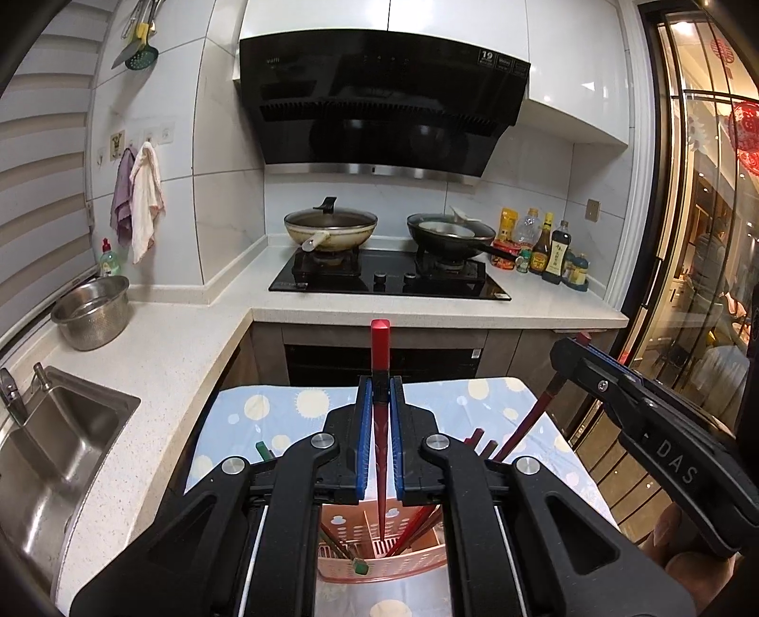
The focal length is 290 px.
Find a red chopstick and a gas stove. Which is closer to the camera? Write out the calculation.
Red chopstick: at (380, 326), depth ≈ 10.8 cm
Gas stove: at (317, 266), depth ≈ 96.2 cm
Depths: 10.8 < 96.2
Closer to the camera: red chopstick
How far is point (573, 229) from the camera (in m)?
1.160
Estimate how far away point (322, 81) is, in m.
0.664
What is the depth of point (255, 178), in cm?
100.5
